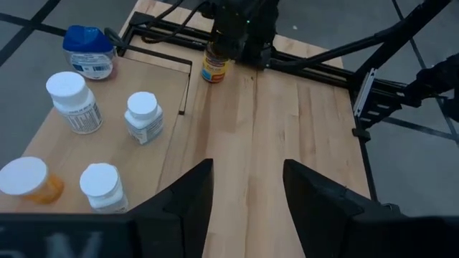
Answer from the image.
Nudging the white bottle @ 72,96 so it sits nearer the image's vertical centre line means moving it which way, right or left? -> right
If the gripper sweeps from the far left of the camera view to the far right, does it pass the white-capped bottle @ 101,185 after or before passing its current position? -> before
